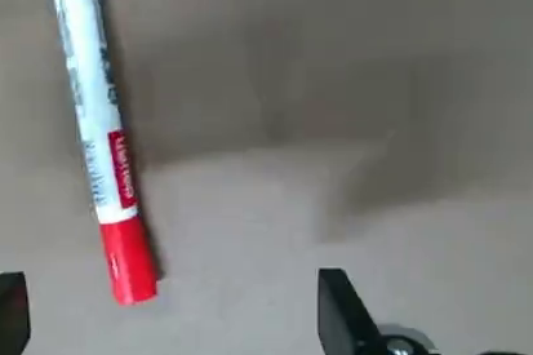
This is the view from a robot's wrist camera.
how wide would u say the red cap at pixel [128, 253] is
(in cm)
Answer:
about 1.6 centimetres
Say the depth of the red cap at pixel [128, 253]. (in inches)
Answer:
about 7.0 inches
